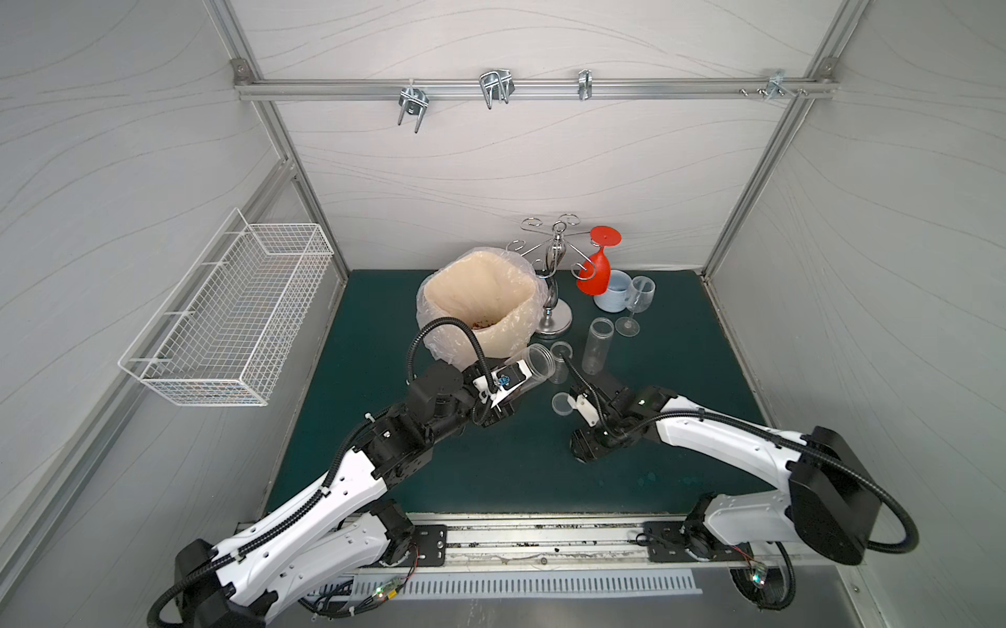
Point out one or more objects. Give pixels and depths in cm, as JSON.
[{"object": "metal hook right end", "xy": [776, 83], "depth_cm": 78.0}, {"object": "clear wine glass", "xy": [640, 296], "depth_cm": 99.6}, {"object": "red plastic wine glass", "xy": [589, 282], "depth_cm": 102.8}, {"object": "chrome glass holder stand", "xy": [556, 319], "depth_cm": 112.5}, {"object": "aluminium base rail", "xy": [594, 543], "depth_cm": 76.6}, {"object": "white wire basket", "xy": [228, 332], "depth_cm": 69.9}]
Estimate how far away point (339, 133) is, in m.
0.924
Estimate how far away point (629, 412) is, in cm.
61.3
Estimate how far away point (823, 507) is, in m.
0.413
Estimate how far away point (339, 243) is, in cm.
117.6
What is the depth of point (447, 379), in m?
0.530
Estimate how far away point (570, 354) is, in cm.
91.4
